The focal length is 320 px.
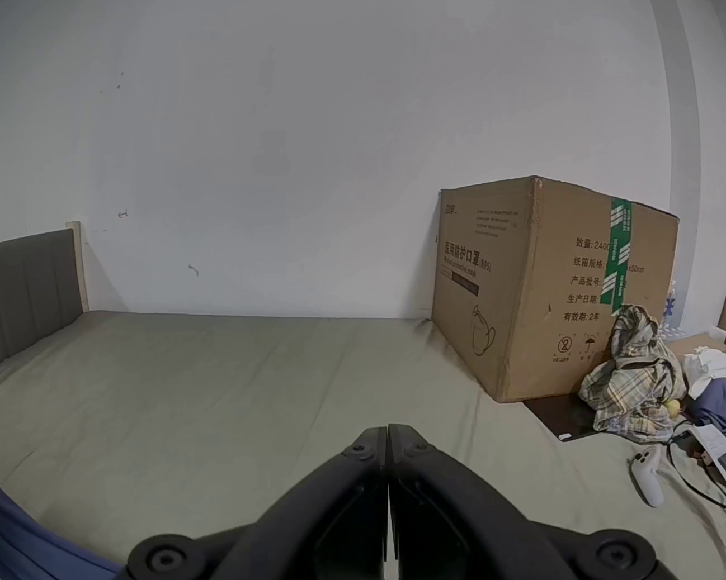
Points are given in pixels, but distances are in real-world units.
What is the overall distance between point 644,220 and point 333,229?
0.980 metres

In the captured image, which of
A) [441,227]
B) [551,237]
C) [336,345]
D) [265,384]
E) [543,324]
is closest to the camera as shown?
[551,237]

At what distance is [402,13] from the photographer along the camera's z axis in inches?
36.50

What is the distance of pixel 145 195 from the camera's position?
103.8 centimetres

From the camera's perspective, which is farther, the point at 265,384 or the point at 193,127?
the point at 193,127

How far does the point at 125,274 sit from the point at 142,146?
1.708 feet

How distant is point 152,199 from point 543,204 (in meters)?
1.298

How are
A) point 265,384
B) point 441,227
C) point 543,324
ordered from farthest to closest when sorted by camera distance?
point 441,227 > point 265,384 > point 543,324

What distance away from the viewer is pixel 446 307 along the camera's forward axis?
1.057m

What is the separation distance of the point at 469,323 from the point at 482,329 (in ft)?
0.297

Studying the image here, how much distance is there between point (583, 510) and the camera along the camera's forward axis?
32.5 cm

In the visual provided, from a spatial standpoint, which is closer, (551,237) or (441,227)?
(551,237)

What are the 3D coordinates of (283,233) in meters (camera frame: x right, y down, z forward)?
(-0.290, -0.204, 1.121)

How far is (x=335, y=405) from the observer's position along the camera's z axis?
0.635m

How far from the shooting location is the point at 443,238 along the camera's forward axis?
1109mm

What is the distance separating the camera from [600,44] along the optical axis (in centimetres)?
95.6

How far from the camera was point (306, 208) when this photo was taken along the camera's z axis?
1.106m

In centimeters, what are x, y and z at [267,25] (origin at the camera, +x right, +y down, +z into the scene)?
(-39.2, -100.3, 91.0)

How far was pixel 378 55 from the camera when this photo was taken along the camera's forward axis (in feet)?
3.199

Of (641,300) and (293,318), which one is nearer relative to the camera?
(641,300)

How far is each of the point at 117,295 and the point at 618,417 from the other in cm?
172.5

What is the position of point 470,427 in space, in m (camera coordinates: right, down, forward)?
(0.208, 0.273, 0.566)

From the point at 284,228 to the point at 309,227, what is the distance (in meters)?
0.090
